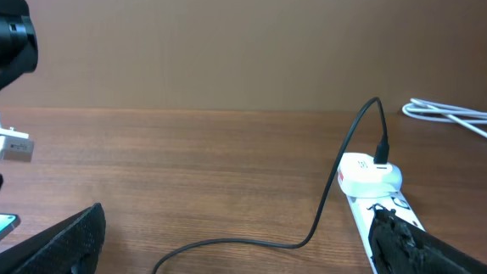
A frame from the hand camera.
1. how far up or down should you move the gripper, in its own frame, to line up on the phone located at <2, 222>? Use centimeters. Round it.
15 cm down.
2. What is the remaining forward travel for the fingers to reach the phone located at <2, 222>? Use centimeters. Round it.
15 cm.
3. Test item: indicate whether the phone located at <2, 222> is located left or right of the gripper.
Left.
